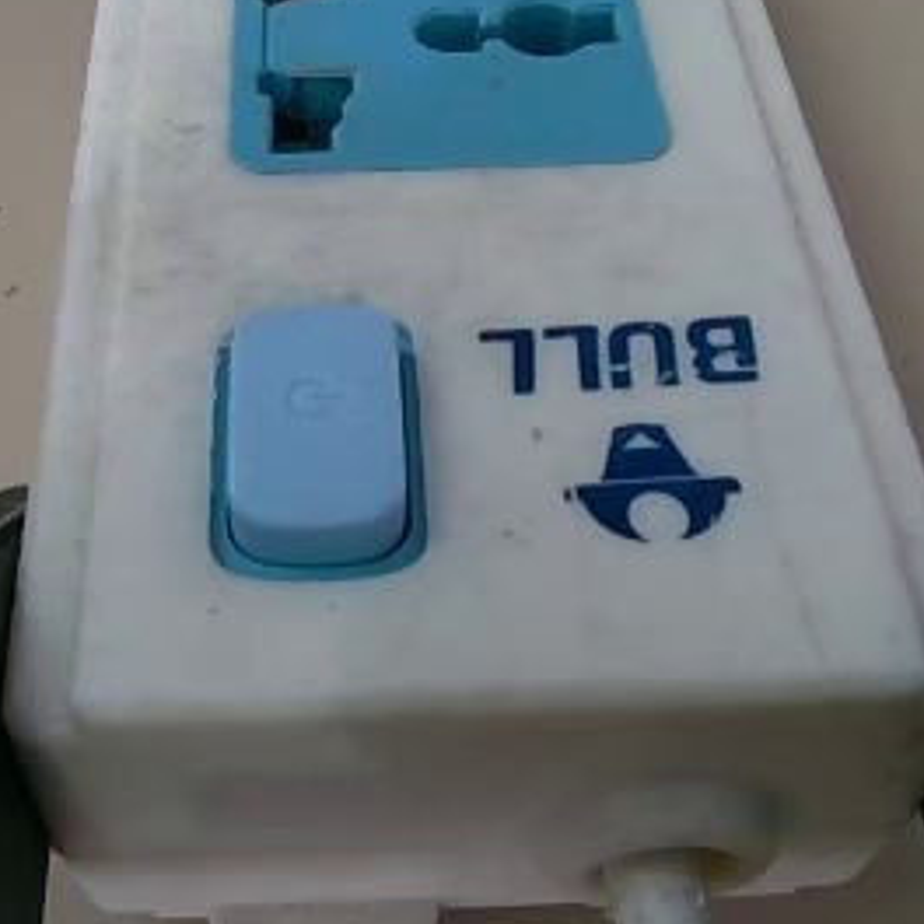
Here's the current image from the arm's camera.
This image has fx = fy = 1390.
Is the blue-grey switch's width under 0.8 inches?
Yes
